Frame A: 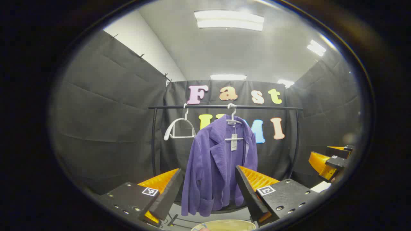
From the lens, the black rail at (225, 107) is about 20.7 in away.
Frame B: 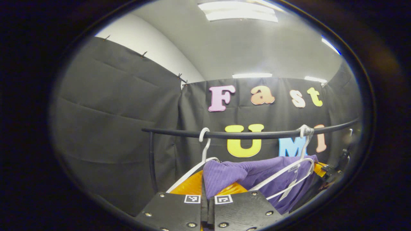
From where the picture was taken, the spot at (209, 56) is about 81.1 in away.
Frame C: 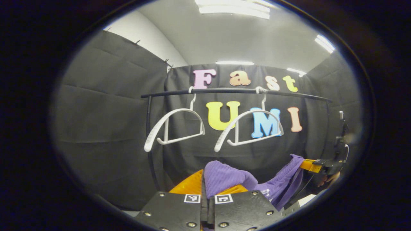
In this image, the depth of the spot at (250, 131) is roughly 32.9 in.
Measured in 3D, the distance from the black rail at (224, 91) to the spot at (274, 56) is 104.7 in.
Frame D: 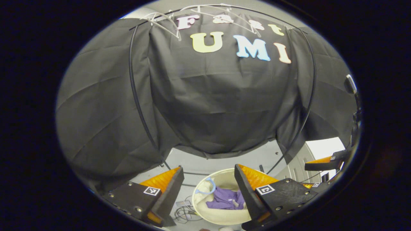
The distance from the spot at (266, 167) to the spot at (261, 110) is 26.0 in.
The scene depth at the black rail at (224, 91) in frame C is 13.7 in.
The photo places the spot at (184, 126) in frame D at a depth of 39.7 in.
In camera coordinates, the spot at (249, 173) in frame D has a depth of 4.4 in.
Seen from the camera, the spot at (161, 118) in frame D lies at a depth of 39.8 in.
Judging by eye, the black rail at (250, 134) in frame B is 7.9 in from the camera.
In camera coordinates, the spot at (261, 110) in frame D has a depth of 32.1 in.
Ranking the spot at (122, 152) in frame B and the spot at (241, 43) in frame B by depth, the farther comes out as the spot at (241, 43) in frame B.
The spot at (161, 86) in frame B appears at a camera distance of 39.6 in.
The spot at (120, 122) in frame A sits 28.3 in from the camera.
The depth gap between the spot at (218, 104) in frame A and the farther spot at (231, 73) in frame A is 59.0 in.
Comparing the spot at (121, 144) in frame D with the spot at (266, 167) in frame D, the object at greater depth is the spot at (266, 167) in frame D.
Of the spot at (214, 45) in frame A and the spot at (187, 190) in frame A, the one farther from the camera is the spot at (214, 45) in frame A.
